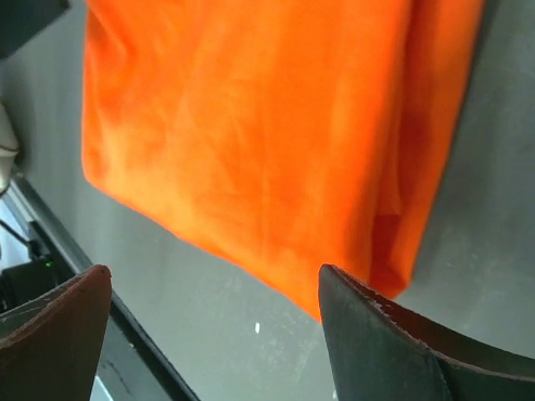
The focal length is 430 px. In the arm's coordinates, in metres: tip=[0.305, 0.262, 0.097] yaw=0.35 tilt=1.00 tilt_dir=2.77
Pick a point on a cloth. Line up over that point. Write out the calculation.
Cloth: pixel (274, 95)
Going straight down, the gripper lands at: (290, 247)
Gap right in the image ≈ -0.012 m
Gap up in the image ≈ 0.060 m
Image right, in the arm's axes = (cos(yaw), sin(yaw)) = (cos(0.35), sin(0.35)) = (0.939, 0.343)
Image up, in the arm's axes = (-sin(yaw), cos(yaw)) = (-0.343, 0.939)
Move = gap right * image right + gap up * image up = -0.012 * (0.939, 0.343) + 0.060 * (-0.343, 0.939) = (-0.032, 0.052) m
Goal = tip + move = (0.305, 0.262) + (-0.032, 0.052) = (0.273, 0.314) m
Length of the move = sqrt((-0.032)^2 + 0.052^2) = 0.061 m
Lined up before moving (within 0.02 m)? 0.061 >= 0.02, so no
